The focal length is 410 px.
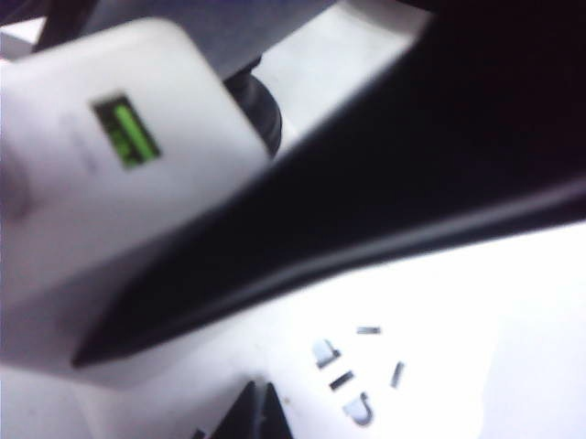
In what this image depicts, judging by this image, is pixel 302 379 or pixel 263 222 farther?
pixel 302 379

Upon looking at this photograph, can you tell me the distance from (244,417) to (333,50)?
0.536ft

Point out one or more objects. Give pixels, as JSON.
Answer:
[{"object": "charger", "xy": [111, 155]}]

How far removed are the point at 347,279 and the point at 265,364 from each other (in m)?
0.039

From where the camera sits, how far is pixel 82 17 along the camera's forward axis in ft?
0.193

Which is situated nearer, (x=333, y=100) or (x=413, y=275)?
(x=413, y=275)

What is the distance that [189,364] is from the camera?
0.405 feet

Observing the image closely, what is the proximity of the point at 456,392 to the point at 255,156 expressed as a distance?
12.3 cm

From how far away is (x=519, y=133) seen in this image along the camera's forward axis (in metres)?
0.033

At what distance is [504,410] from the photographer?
13.8 centimetres

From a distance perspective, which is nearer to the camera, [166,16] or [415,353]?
[166,16]

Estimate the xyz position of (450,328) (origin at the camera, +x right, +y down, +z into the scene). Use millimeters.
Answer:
(52, 38, 146)

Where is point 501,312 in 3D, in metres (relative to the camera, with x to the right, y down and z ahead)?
(0.073, 0.033, 0.151)

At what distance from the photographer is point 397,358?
0.454 feet

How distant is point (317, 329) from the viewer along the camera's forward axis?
0.442 feet

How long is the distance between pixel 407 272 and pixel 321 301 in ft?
0.120

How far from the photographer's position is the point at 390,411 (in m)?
0.132

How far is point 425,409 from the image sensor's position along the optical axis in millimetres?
135
